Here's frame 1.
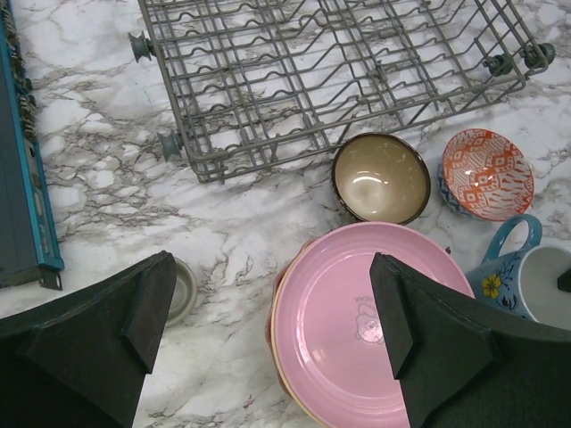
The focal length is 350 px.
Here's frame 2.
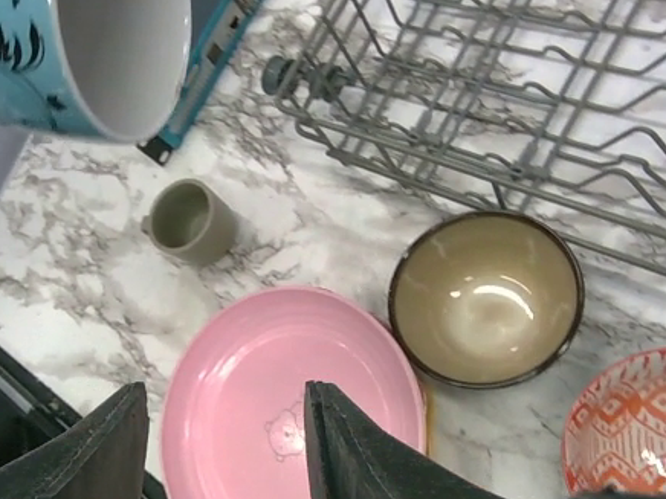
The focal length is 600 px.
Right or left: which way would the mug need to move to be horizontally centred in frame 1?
left
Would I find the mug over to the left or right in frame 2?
left
